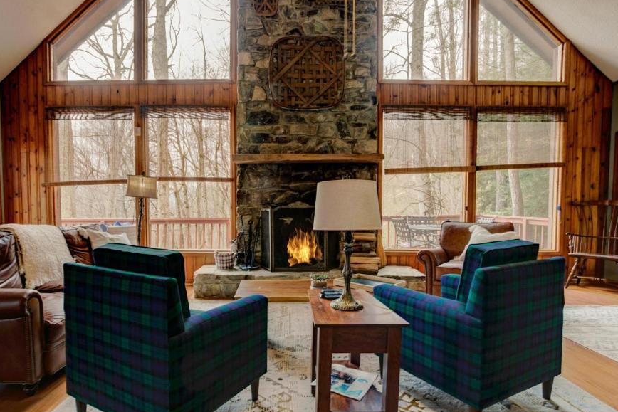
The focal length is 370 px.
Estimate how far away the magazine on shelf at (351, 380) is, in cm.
196.6
